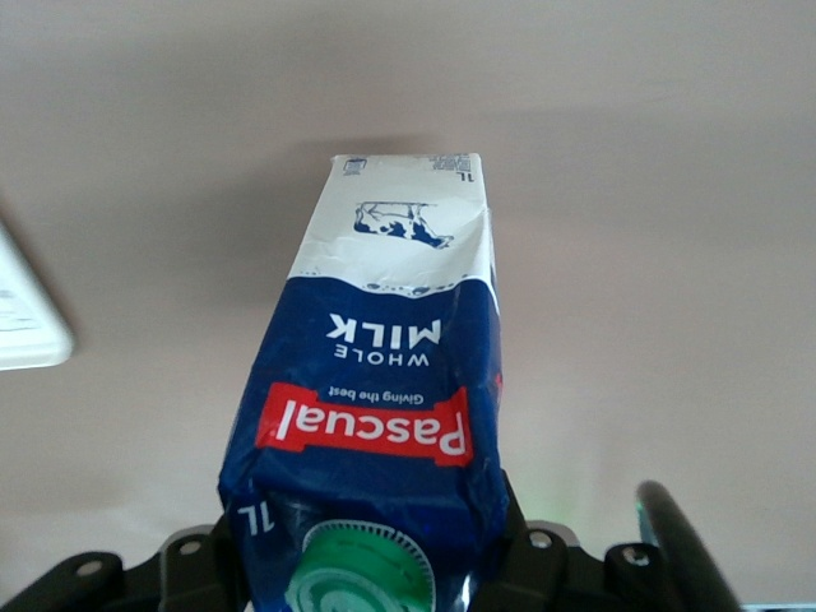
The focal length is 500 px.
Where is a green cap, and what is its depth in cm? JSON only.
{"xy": [364, 568], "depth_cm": 9.5}
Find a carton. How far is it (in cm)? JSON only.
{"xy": [383, 420], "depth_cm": 11.1}
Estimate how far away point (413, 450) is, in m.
0.10
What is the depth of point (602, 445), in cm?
52.4
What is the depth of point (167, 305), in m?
0.44
